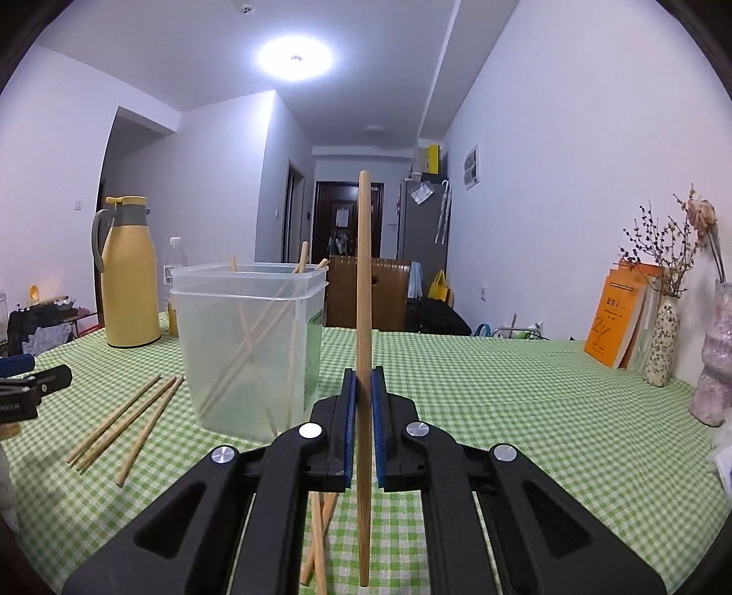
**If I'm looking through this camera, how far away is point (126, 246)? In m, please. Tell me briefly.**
Estimated at 0.4 meters.

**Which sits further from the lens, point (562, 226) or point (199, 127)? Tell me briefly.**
The farther one is point (199, 127).

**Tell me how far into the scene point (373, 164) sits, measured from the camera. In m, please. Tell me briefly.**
Maybe 4.5 meters.

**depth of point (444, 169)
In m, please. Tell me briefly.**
Maybe 3.1 meters.

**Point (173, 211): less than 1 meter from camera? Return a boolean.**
False

